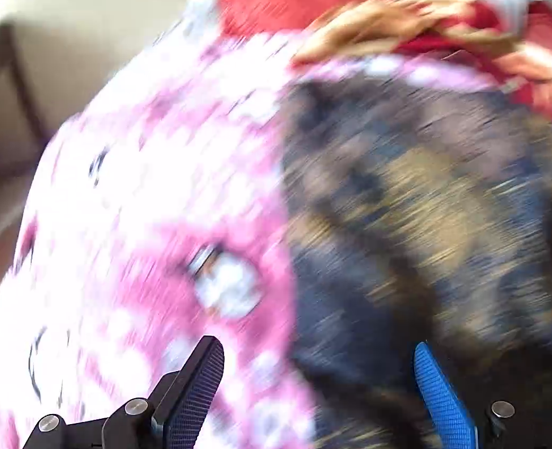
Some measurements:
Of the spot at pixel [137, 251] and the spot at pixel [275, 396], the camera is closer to the spot at pixel [275, 396].
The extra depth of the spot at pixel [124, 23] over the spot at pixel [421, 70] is 0.729m.
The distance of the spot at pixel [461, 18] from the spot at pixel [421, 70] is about 0.101m.
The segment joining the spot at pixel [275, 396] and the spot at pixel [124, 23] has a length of 1.321m.
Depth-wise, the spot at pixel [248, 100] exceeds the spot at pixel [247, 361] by 0.090m.
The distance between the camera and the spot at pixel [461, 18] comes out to 0.241m.
